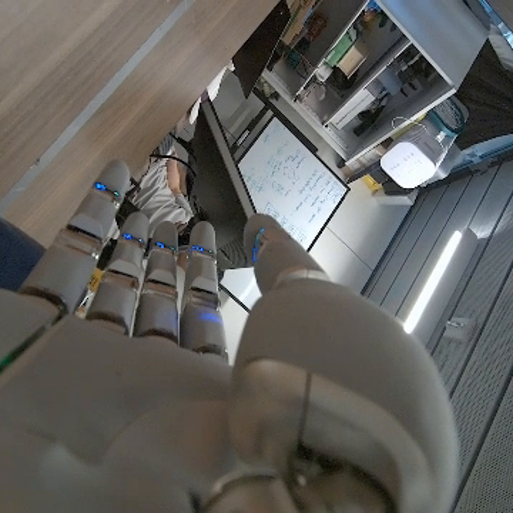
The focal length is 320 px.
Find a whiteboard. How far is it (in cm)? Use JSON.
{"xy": [297, 191], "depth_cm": 231.7}
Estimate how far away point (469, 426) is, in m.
1.373
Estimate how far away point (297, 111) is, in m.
2.510
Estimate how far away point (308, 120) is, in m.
2.476
